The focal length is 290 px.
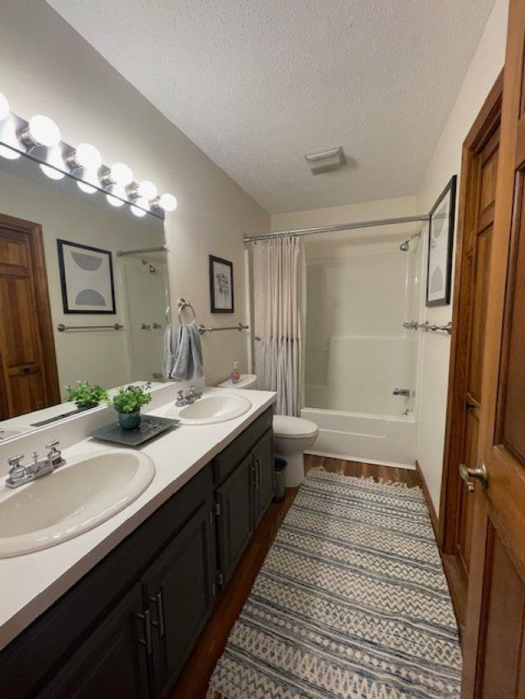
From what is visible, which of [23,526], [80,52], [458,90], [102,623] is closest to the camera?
[102,623]

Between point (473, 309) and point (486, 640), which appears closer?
point (486, 640)

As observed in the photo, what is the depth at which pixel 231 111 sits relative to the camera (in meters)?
1.53

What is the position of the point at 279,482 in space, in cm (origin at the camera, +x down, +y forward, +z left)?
(92, 199, -12)

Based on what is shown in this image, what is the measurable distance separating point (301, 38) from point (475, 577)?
6.32 ft

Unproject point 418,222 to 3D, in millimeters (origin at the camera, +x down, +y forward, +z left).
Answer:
(-1133, 2553, -1393)

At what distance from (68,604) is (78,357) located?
85cm

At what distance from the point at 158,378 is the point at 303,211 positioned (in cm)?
233

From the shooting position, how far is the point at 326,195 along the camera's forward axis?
8.46 ft

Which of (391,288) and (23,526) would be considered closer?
(23,526)

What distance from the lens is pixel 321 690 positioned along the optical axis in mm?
1002

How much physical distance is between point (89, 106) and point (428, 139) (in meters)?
1.85

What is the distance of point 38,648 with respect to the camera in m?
0.53

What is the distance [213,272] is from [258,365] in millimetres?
1011

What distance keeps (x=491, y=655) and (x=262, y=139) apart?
7.72 feet

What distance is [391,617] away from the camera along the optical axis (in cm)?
124

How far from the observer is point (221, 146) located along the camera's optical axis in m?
1.85

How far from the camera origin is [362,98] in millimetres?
1438

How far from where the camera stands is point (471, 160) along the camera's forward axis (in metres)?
1.23

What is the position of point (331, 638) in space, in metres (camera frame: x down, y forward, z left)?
(1.17, 1.16, -0.28)

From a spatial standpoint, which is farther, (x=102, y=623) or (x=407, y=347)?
(x=407, y=347)

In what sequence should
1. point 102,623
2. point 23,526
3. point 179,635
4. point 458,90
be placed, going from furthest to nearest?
point 458,90 → point 179,635 → point 23,526 → point 102,623

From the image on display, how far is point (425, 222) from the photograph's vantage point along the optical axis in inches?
88.9
